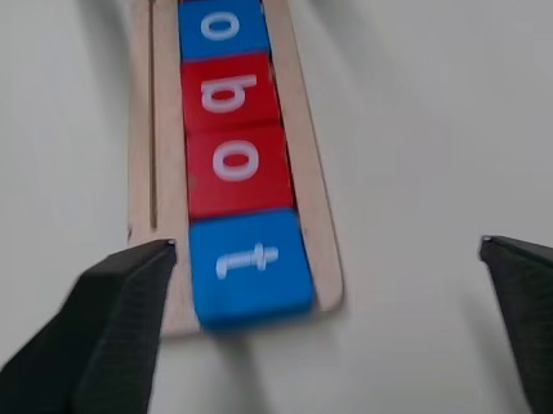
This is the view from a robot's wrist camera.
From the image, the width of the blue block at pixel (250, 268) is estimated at 3 cm.
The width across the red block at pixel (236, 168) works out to 3 cm.
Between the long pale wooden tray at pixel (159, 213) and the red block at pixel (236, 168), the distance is 3 cm.
